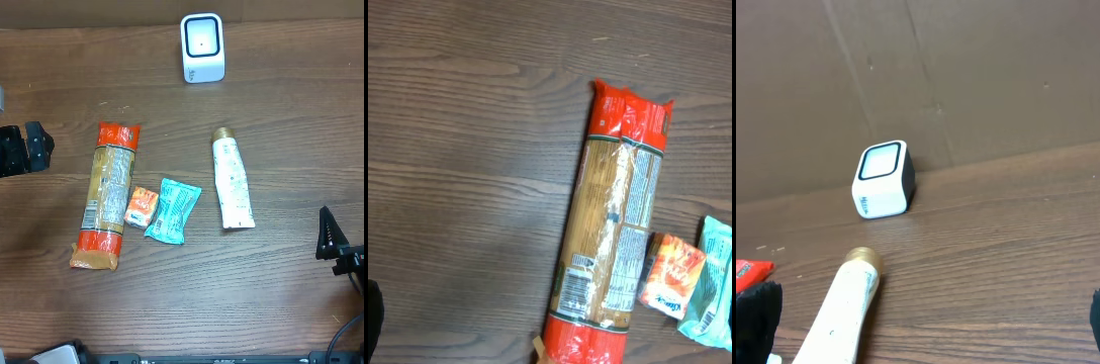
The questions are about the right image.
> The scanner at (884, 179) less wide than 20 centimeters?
yes
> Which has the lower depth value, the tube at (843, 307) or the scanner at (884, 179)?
the tube
